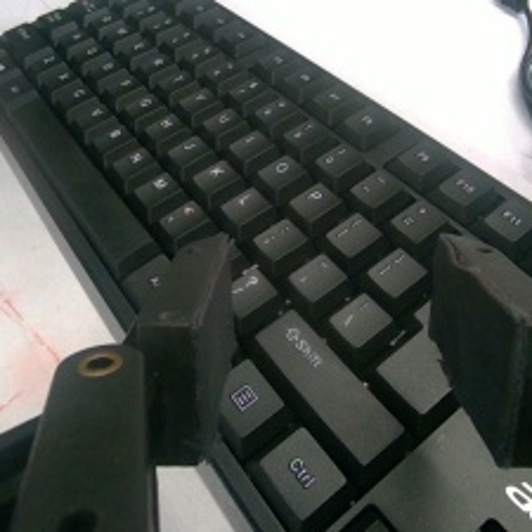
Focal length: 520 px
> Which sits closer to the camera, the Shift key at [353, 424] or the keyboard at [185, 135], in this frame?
Shift key
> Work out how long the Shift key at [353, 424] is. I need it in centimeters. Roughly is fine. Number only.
5
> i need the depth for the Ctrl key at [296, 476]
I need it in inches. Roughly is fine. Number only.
5
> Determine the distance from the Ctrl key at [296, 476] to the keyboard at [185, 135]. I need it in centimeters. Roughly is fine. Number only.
13
